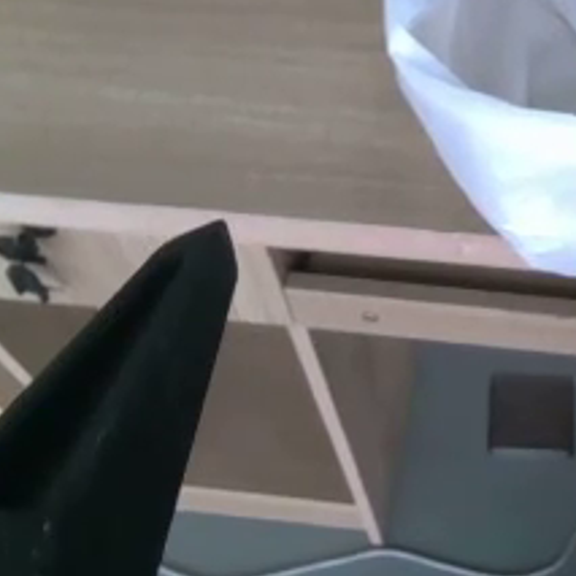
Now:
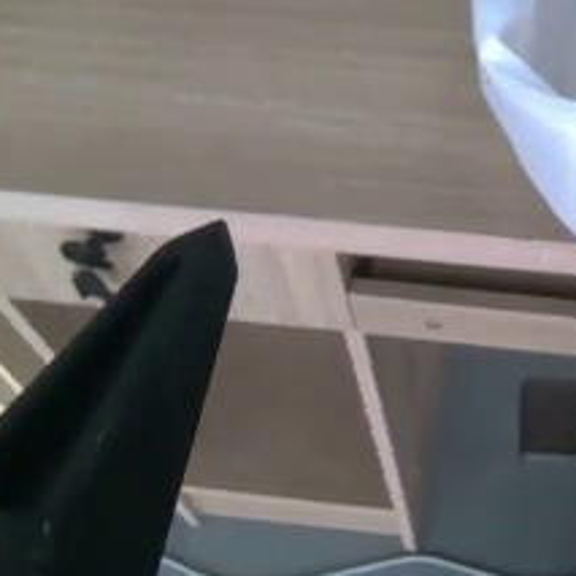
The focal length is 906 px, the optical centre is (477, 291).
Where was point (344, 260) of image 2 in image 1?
[277, 255]
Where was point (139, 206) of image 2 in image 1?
[70, 202]
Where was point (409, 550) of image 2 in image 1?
[375, 544]
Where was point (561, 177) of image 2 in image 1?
[471, 168]
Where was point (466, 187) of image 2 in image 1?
[392, 181]
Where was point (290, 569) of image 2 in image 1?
[257, 564]
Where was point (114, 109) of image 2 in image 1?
[45, 105]
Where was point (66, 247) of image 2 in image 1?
out of view
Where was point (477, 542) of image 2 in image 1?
[444, 536]
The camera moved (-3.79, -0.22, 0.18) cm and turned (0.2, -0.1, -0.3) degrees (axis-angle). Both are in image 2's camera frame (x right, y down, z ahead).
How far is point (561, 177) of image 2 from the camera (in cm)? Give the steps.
Same point in image 1: (471, 168)
Lens distortion: small
Corrected for the turn = (471, 168) rotated by (-0.2, 0.1, 0.3) degrees = (473, 171)
Parallax in x = 473 - 561 = -88 px
Pixels from centre = 473 - 477 = -4 px
Depth = (focal length · move right - pixels from centre · move ahead) / parallax = (906 · (-3.79) - (-4) · 0.18) / (-88) = (-3433.74 - (-0.72)) / (-88) = -3433.02 / (-88) = 39.0 cm
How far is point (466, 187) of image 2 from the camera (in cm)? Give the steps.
Same point in image 1: (392, 181)
Lens distortion: small
Corrected for the turn = (392, 181) rotated by (-0.2, 0.1, 0.3) degrees = (394, 184)
Parallax in x = 394 - 466 = -72 px
Pixels from centre = 394 - 477 = -83 px
Depth = (focal length · move right - pixels from centre · move ahead) / parallax = (906 · (-3.79) - (-83) · 0.18) / (-72) = (-3433.74 - (-14.94)) / (-72) = -3418.8 / (-72) = 47.5 cm
